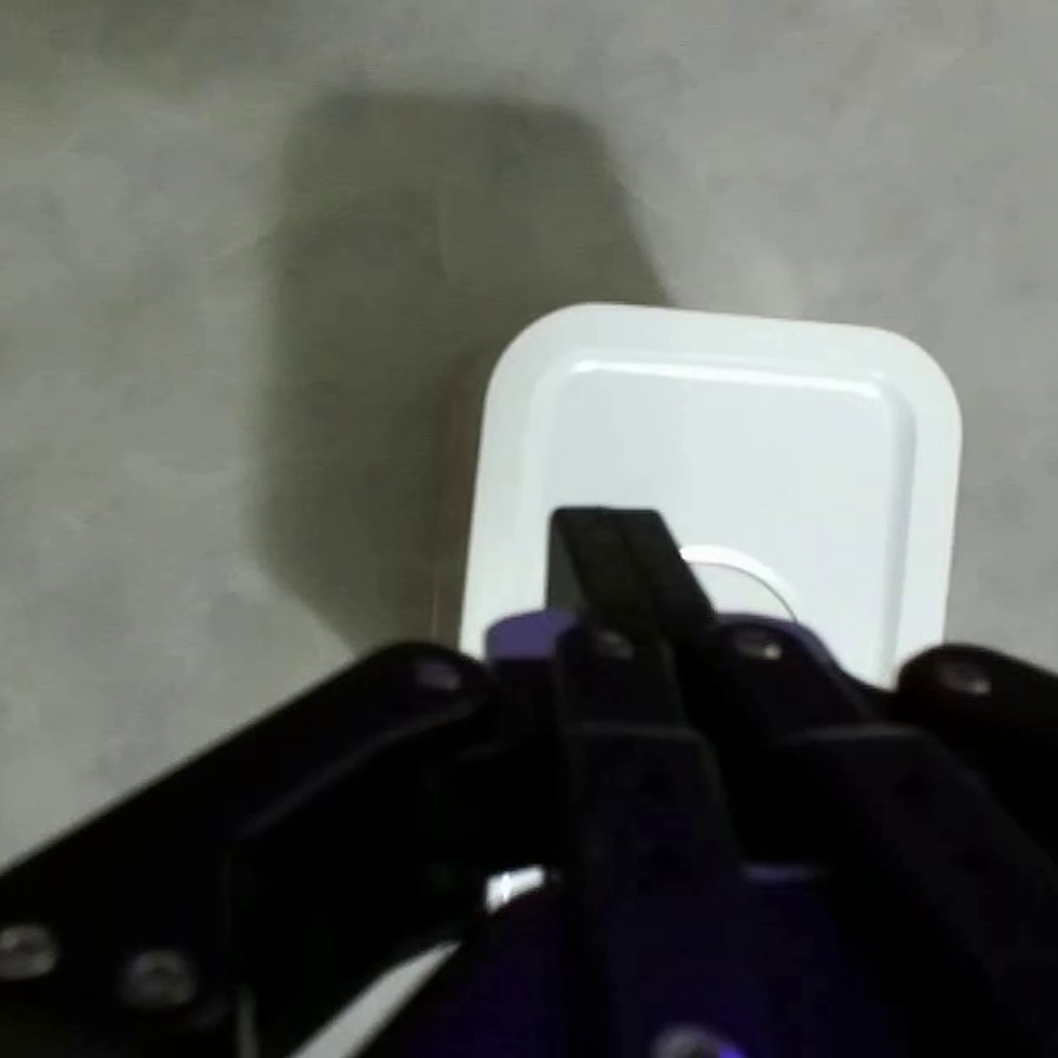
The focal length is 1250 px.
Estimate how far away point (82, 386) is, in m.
0.43
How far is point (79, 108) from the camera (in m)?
0.42
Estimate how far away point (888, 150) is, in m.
0.43
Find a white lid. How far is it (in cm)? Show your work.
Position in the image: (759, 426)
Edge pixels: (476, 472), (952, 509)
Size in pixels = sqrt((952 - 476)**2 + (509 - 472)**2) = 477 px
Actual size ~ 10.4 cm
Depth = focal length * actual size / size in pixels = 1250 * 10.4 / 477 = 27.3 cm
